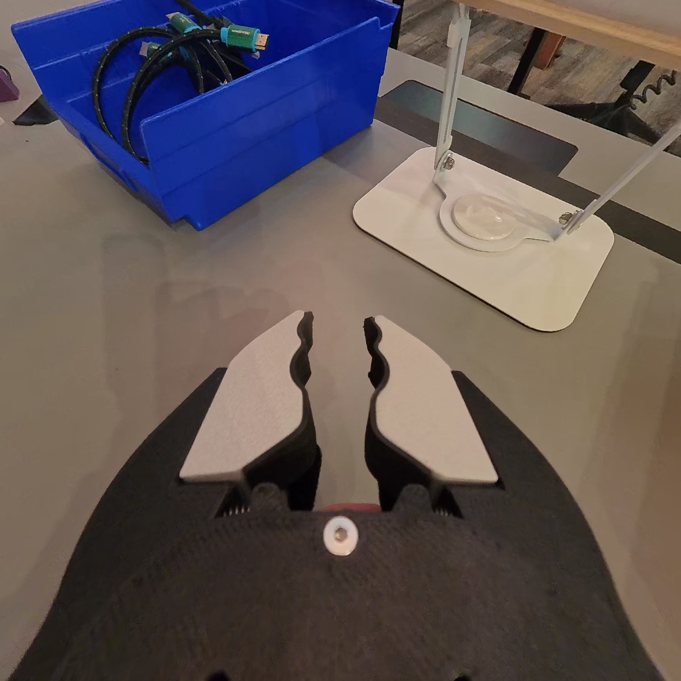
Operator: What's the z-distance of point 171,457 from the camera? A rough figure will do.
Robot: Approximately 7 cm.
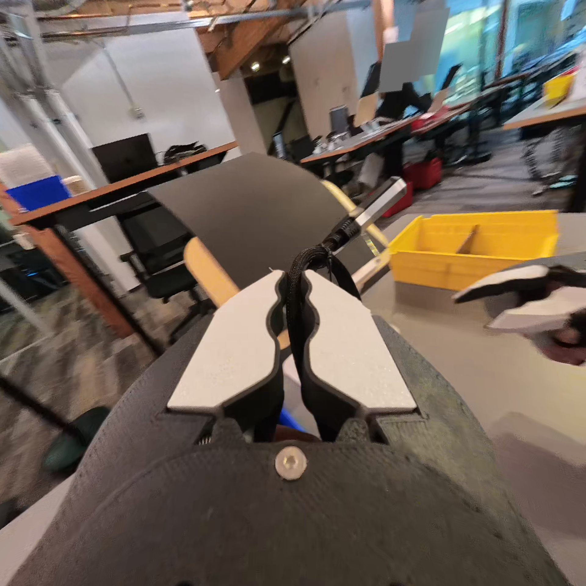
Operator: What's the z-distance of point 37,201 from the camera? A rough figure will do.
Robot: Approximately 114 cm.
